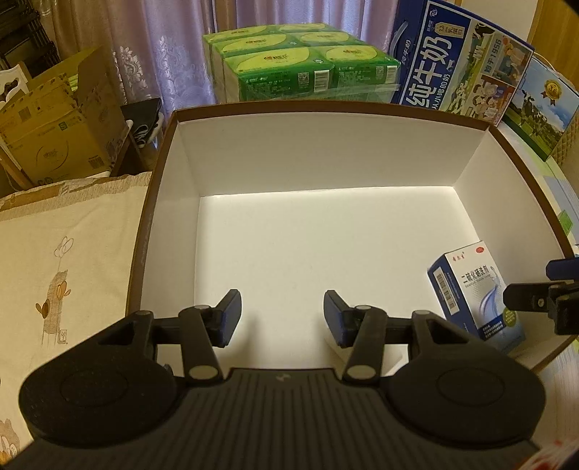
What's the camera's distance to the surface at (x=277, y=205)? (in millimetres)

I'd estimate 284 mm.

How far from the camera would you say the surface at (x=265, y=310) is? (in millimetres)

Its depth is about 229 mm.

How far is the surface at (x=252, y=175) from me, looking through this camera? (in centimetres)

It's roughly 27 cm from the lens.

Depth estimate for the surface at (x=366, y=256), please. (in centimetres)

About 26 cm.

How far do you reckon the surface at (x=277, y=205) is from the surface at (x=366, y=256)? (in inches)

Around 4 in.

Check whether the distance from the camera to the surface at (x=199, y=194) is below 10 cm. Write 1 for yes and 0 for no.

0

